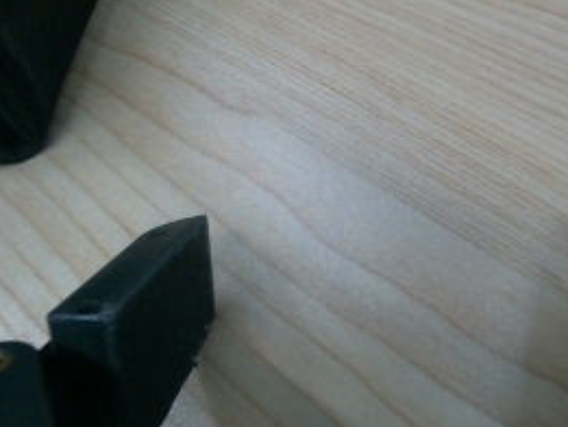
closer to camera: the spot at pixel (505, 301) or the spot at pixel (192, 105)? spot at pixel (505, 301)
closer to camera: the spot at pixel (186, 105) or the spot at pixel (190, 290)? spot at pixel (190, 290)
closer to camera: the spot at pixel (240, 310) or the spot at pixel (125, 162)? spot at pixel (240, 310)
